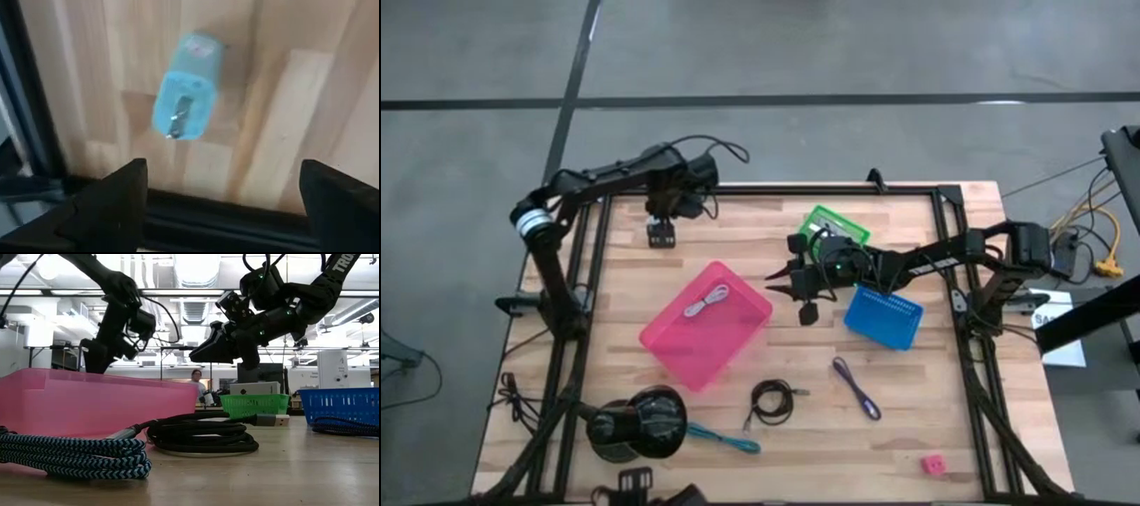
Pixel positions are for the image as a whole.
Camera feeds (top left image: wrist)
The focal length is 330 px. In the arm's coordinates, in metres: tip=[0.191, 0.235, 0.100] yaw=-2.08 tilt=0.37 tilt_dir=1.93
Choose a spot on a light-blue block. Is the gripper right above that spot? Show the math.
Light-blue block: at (188, 88)
Spot straight below the gripper: (256, 50)
Offset right in the image ≈ -0.029 m
Offset up in the image ≈ -0.004 m
Image right, in the arm's axes = (cos(yaw), sin(yaw)) = (cos(-2.08), sin(-2.08)) = (-0.487, -0.873)
Image up, in the arm's axes = (-sin(yaw), cos(yaw)) = (0.873, -0.487)
Move = offset right × image right + offset up × image up = -0.029 × (-0.487, -0.873) + (-0.004) × (0.873, -0.487) = (0.011, 0.027) m
Goal = tip + move = (0.191, 0.235) + (0.011, 0.027) = (0.202, 0.262) m
Distance to move = √(0.011² + 0.027²) = 0.029 m
Lined up (within 0.02 m)? 0.029 ≥ 0.02, so no
